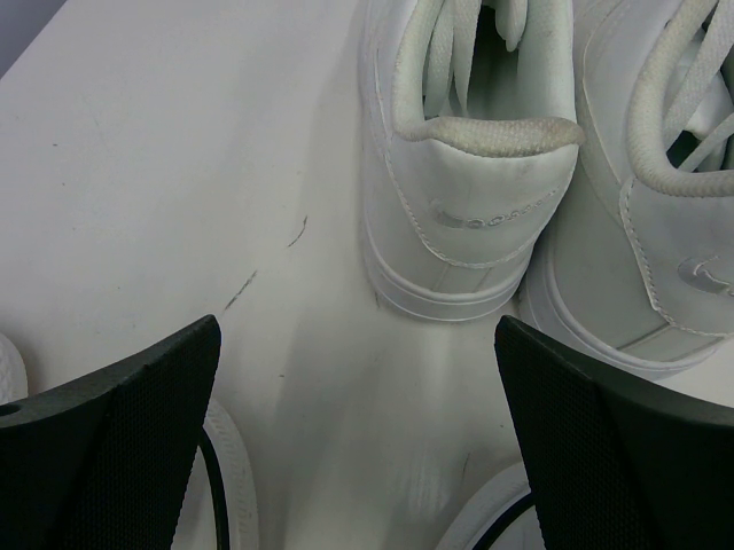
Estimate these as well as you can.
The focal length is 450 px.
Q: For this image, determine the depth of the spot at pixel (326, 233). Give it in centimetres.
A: 22.9 cm, roughly.
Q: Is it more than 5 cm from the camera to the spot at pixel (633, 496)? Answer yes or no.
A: yes
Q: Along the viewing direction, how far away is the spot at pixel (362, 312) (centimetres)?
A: That's 21.0 cm.
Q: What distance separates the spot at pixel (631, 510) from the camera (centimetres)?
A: About 7.7 cm.
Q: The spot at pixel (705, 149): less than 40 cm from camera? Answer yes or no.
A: yes
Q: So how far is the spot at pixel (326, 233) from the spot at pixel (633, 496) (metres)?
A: Around 0.178 m.
